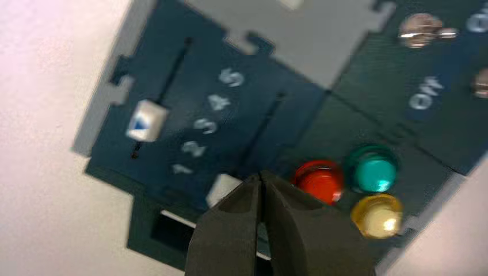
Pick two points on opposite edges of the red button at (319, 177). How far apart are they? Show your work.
Actual span ≈ 2.8 cm
Edges: (300, 167), (341, 189)
Span in the image = √((341 − 300)² + (189 − 167)²) = 47 px
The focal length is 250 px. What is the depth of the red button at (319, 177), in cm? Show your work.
Depth = focal length × actual span ÷ span in the image = 250 × 2.8 ÷ 47 = 14.9 cm
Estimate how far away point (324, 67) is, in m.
0.134
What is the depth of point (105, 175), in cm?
14.4
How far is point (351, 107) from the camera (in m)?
0.140
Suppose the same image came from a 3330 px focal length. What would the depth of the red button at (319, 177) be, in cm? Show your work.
Depth = focal length × actual span ÷ span in the image = 3330 × 2.8 ÷ 47 = 198.4 cm
